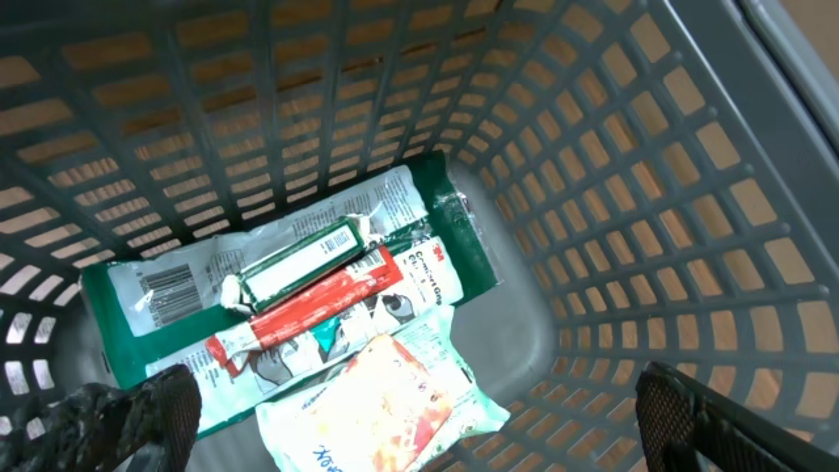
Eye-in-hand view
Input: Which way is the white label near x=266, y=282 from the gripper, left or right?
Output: left
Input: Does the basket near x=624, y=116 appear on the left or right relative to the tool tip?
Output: right
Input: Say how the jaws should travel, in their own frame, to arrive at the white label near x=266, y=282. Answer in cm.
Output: left: 10.8, down: 8.9 and forward: 18.4
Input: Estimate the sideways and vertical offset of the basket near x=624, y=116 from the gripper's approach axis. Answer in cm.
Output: right: 12.4 and up: 2.5
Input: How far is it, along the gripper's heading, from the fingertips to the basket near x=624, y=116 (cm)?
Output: 19.2
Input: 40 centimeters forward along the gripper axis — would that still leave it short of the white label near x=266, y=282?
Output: No.
